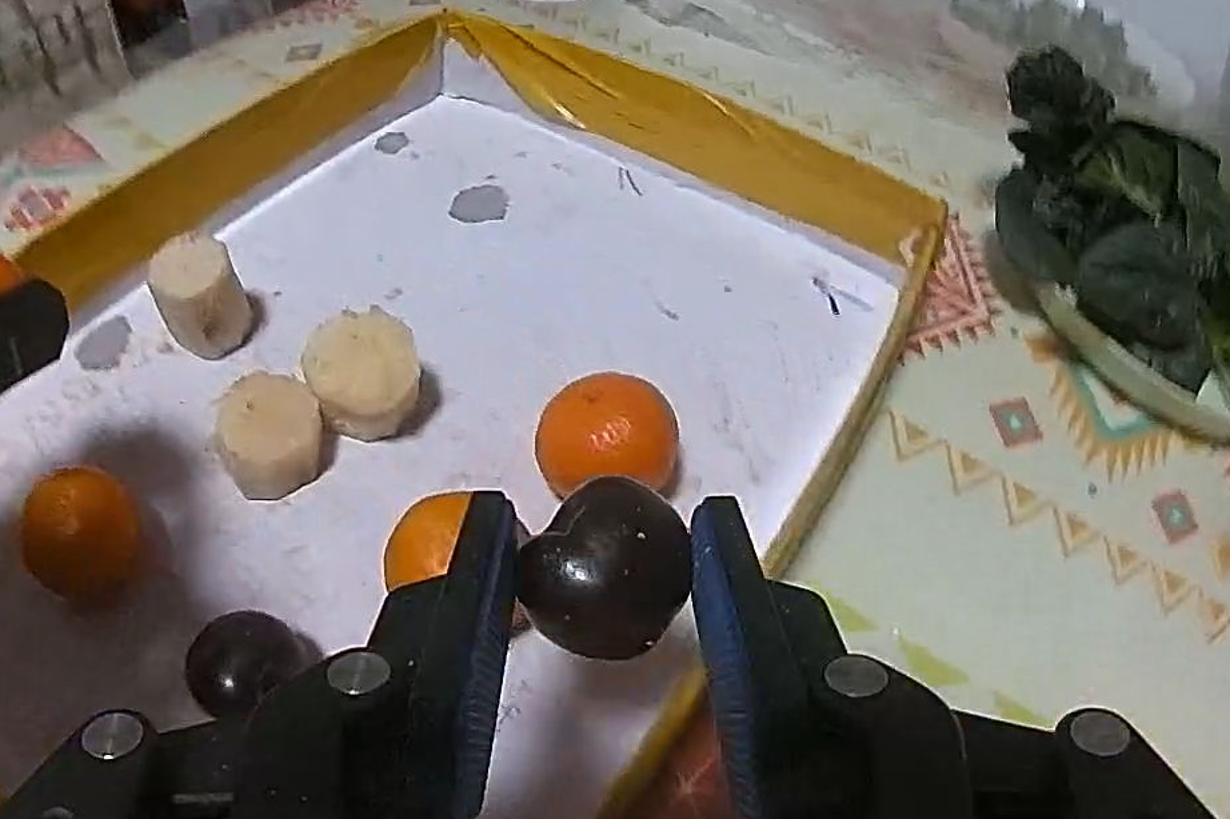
Not the length, the width: how wide is the dark glossy plum?
[A] 5.2 centimetres
[B] 9.8 centimetres
[C] 1.5 centimetres
[D] 2.8 centimetres
D
Can you estimate how far the patterned worktop at (x=1075, y=520) is from the dark glossy plum at (x=608, y=567)?
[A] 10.0 centimetres
[B] 18.8 centimetres
B
How far is the patterned worktop from where the picture was taken?
[A] 22.2 centimetres
[B] 14.3 centimetres
[C] 34.6 centimetres
A
